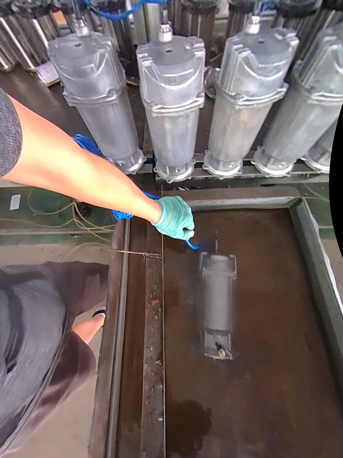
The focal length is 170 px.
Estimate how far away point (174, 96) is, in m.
0.374
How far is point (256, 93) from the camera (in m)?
0.366
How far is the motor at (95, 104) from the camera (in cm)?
44.3
